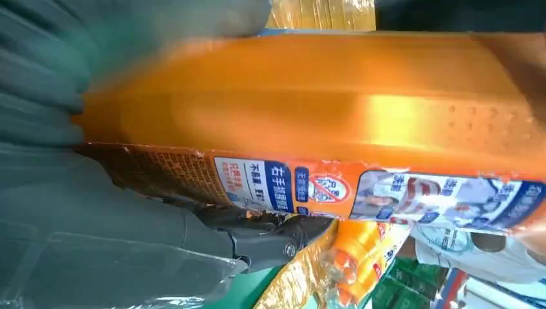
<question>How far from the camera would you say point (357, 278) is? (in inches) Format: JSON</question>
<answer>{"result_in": 20.2}</answer>
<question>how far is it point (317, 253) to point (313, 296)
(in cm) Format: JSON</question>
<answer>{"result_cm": 11.7}</answer>
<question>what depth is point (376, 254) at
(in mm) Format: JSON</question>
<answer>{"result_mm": 534}</answer>
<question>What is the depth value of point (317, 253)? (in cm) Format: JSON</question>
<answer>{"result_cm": 46.9}</answer>
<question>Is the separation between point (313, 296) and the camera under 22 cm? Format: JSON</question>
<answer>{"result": false}</answer>
